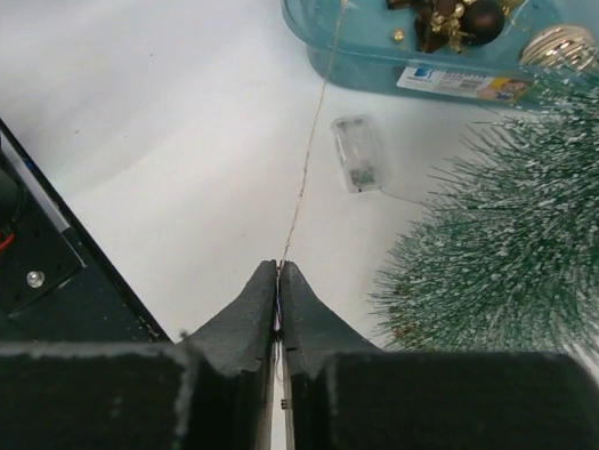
Prompt: How far is it from the point at x=336, y=213 over to the point at x=228, y=112? Give it in centimetres. Just the number.
Response: 15.4

Prompt: How far away from the viewer does the point at x=228, y=112 sit? Give it in centimetres. Just the number.
Response: 45.9

Prompt: Of the point at x=209, y=171 and the point at x=173, y=330, which sits deeper in the scene?
Response: point at x=209, y=171

Prompt: How far does the camera sit from the point at x=139, y=186? Give it in centimetres. Just the number.
Response: 42.2

Prompt: So how far away from us is the point at x=184, y=102 in this picture? Give it in centimetres. Just the number.
Response: 46.0

Prompt: How much distance lies between the point at x=209, y=171 and the point at x=173, y=330, point to point? Give it in centimetres. Just the number.
Response: 15.4

